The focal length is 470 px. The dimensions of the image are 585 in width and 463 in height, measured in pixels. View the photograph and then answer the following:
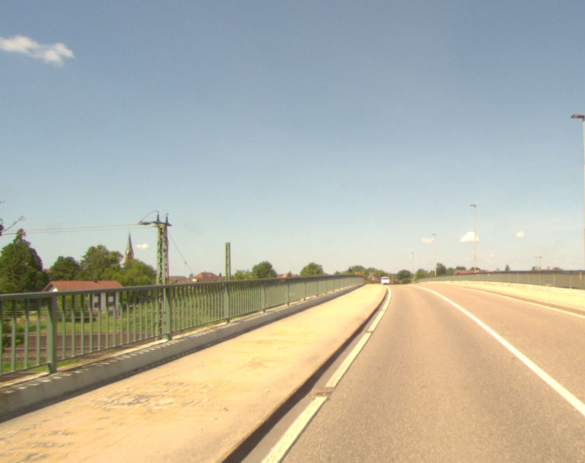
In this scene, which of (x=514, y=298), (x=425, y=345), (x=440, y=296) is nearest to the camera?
(x=425, y=345)

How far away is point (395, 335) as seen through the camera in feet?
37.0

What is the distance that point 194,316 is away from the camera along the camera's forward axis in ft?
31.0

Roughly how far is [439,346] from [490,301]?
496 inches

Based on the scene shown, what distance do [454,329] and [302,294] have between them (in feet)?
22.9

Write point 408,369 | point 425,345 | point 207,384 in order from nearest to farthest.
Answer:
point 207,384, point 408,369, point 425,345

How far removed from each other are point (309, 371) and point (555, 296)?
55.8ft

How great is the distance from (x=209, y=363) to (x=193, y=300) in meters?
1.44

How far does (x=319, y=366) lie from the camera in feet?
25.0

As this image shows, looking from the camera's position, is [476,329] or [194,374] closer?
[194,374]

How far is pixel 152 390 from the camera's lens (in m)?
6.69

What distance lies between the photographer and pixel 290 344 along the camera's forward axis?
392 inches

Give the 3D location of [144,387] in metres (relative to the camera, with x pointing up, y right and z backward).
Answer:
(-2.09, -1.85, -6.82)

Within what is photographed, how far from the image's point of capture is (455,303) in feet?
66.6

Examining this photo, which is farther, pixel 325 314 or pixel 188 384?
pixel 325 314

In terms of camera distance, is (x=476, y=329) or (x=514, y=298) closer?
(x=476, y=329)

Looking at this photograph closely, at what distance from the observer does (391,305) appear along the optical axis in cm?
2109

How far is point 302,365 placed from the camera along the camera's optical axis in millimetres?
7691

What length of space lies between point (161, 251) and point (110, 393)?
92.6 feet

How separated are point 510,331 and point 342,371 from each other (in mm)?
5459

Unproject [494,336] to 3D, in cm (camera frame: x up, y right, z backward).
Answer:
(-242, 467, -995)

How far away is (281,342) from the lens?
1015 cm

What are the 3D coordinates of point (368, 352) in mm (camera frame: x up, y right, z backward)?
(-2470, 1569, -9365)
